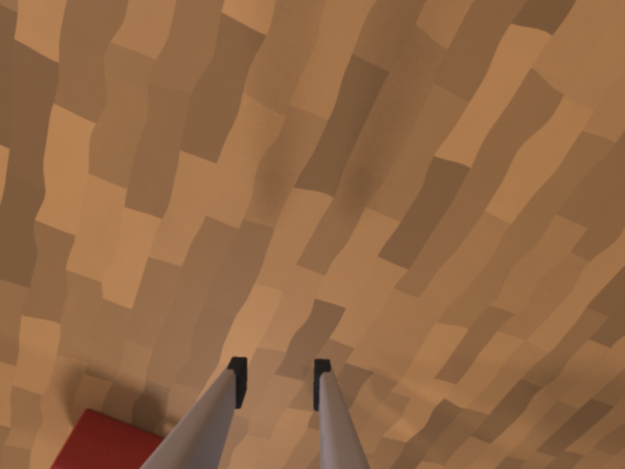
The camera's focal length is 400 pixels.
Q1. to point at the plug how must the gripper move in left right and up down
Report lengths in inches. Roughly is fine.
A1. Left by 4 in, down by 3 in.

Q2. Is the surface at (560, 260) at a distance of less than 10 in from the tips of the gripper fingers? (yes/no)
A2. Yes.

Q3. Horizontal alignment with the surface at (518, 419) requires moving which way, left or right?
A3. Right.

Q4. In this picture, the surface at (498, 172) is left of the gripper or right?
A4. Right.

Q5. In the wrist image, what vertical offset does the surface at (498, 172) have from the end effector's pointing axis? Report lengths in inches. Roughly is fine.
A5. Up by 3 in.

